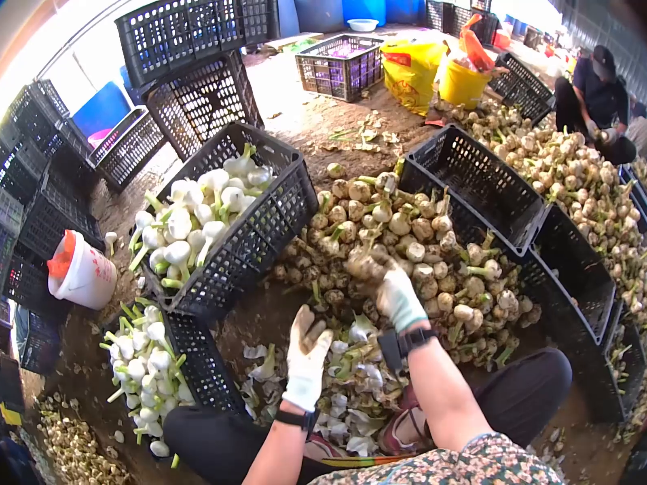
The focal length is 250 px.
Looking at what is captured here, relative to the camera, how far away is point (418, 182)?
2.369 feet

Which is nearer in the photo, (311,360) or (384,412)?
(311,360)

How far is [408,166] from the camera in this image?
26.62 inches

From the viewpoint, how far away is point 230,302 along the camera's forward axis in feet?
2.094

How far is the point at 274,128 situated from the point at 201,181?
0.510 meters

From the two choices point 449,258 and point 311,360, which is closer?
point 311,360

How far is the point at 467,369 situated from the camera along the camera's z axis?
575mm

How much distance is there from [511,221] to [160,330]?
3.848 feet

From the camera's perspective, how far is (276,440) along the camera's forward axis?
0.922ft

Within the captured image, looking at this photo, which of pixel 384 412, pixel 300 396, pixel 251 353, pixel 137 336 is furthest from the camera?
pixel 251 353

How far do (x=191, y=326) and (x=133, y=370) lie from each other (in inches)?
9.07

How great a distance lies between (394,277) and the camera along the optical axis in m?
0.455

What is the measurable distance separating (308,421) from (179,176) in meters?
0.634

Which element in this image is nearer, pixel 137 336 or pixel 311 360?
pixel 311 360

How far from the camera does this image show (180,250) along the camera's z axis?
0.466 meters

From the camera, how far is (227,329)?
714 mm

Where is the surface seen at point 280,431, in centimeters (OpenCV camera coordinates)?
(-6.7, 28.3, 29.3)

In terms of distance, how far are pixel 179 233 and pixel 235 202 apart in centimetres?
14.5

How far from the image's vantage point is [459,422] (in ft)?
0.786

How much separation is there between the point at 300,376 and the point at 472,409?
273mm

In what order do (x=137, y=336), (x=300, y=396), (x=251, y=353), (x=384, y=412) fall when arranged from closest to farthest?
(x=300, y=396) → (x=137, y=336) → (x=384, y=412) → (x=251, y=353)

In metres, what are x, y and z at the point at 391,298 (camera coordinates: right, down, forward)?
(0.124, 0.103, 0.436)

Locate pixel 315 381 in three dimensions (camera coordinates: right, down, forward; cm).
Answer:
(-1.3, 21.5, 34.2)
